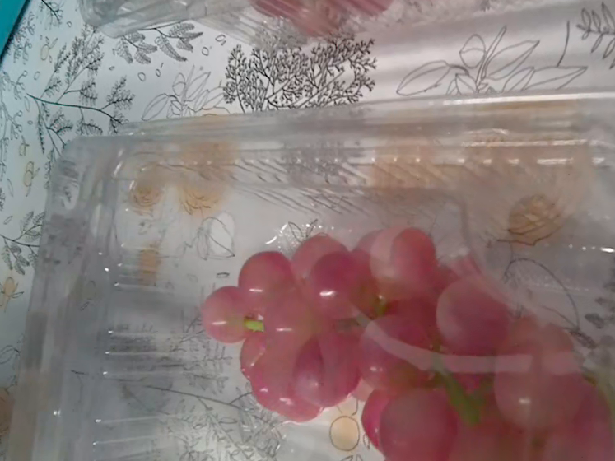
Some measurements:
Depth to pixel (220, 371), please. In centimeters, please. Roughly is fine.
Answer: 23 centimetres
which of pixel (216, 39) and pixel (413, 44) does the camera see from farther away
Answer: pixel (216, 39)
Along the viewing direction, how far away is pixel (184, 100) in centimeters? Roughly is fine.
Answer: 27 centimetres
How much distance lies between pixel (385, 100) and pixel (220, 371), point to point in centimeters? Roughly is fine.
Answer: 12 centimetres
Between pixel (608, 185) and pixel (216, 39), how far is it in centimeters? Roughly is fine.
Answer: 18 centimetres
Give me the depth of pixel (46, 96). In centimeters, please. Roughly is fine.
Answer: 37 centimetres
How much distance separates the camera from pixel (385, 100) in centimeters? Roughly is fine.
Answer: 19 centimetres
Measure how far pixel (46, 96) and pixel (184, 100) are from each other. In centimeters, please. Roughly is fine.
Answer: 13 centimetres
